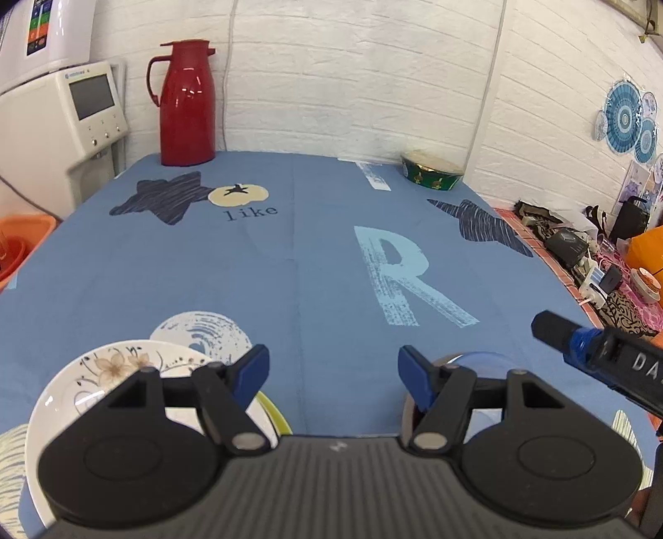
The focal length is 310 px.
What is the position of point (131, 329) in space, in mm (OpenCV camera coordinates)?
(-196, 57, 253)

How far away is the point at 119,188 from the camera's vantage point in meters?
0.499

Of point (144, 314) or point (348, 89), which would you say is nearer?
point (144, 314)

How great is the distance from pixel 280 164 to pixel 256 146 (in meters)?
0.124

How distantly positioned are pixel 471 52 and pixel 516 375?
0.855 meters

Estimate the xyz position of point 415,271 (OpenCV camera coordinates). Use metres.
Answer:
(0.110, 0.002, 0.396)

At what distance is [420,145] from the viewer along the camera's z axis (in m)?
0.769

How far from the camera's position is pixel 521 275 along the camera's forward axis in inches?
16.95

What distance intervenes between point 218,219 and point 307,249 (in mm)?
150

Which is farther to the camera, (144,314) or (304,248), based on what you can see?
(304,248)

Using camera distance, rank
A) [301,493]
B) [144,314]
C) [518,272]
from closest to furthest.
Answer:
[301,493] < [144,314] < [518,272]

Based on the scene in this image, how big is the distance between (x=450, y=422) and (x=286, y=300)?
0.879ft

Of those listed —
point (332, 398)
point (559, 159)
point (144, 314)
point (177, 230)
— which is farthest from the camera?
point (559, 159)

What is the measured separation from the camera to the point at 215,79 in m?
0.617

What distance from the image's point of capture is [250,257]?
37.3 cm

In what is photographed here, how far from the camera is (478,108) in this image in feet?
2.311

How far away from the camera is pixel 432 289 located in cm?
37.0

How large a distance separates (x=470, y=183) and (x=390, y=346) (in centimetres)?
74.3

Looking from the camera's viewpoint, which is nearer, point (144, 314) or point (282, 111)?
point (144, 314)

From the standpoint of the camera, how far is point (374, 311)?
0.326m

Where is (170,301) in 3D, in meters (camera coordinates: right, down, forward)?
(-0.168, 0.033, 0.292)

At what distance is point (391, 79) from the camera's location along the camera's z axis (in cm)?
65.8

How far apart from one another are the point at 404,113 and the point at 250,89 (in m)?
0.392
